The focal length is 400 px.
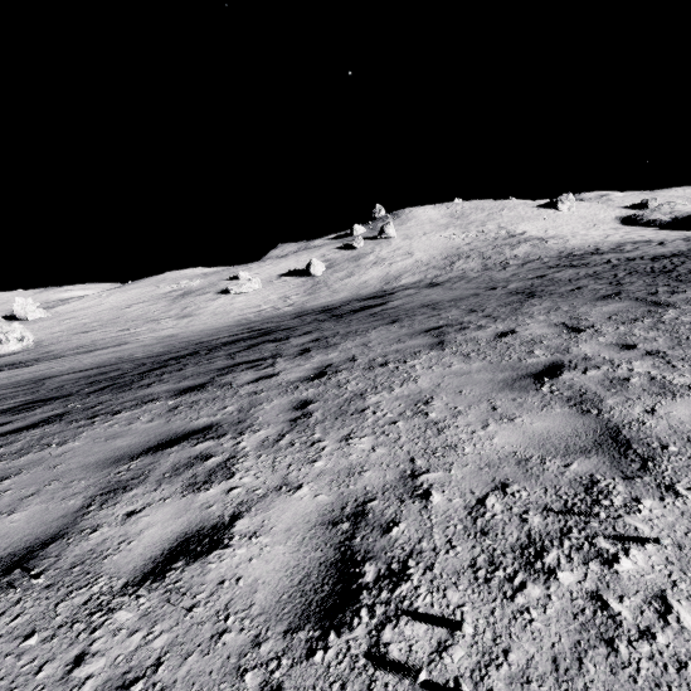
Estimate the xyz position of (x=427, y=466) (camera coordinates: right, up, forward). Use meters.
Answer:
(0.62, -0.90, 2.97)

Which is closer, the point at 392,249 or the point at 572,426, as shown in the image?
the point at 572,426

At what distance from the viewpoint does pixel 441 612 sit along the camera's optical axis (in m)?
1.78

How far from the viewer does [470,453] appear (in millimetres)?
3042

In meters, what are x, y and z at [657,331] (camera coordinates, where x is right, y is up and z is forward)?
(4.34, 0.19, 5.40)

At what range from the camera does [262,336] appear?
566 inches

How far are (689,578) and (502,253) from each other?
43796mm

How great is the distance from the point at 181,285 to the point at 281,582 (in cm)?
5725

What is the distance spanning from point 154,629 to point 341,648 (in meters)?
0.94

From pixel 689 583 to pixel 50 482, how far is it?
459cm

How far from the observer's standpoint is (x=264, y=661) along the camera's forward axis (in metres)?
1.71

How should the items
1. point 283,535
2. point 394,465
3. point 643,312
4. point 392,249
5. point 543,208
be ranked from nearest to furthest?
point 283,535
point 394,465
point 643,312
point 392,249
point 543,208

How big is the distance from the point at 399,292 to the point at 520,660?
28.0 meters

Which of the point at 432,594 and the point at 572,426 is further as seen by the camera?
the point at 572,426

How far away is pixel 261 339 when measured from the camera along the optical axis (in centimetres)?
1338

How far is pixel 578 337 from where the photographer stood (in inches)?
226

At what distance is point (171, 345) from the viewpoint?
19.2 m

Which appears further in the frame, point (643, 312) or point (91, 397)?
point (91, 397)

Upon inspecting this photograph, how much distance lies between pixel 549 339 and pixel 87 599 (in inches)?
236

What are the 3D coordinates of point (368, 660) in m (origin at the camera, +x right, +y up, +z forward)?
(0.10, -1.28, 1.63)

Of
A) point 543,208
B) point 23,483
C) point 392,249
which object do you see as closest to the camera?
point 23,483

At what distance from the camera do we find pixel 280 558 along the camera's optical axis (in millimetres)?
2290

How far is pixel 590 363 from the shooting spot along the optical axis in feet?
14.9
